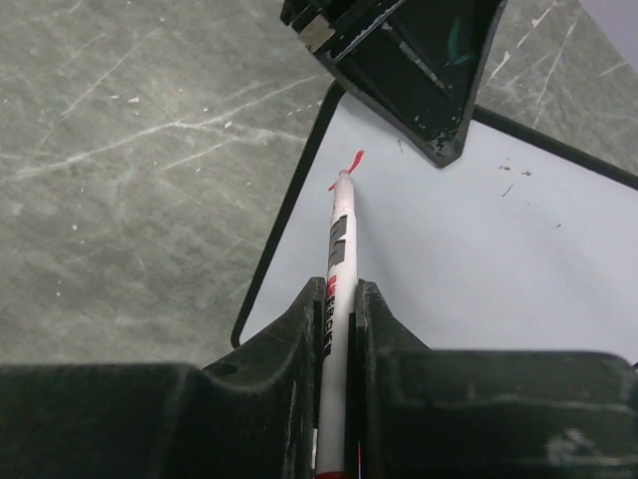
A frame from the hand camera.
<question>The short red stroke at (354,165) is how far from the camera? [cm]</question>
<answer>Roughly 20.4cm.</answer>
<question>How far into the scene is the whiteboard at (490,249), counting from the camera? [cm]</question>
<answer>I'd say 23.7cm.</answer>
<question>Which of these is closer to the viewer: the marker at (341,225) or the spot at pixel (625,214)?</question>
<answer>The marker at (341,225) is the nearer one.</answer>
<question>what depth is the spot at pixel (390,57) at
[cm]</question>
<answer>Roughly 14.9cm.</answer>
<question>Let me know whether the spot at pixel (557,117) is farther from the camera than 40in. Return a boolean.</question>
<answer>false</answer>
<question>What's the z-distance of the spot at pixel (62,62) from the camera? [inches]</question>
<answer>Estimated at 12.7in.</answer>
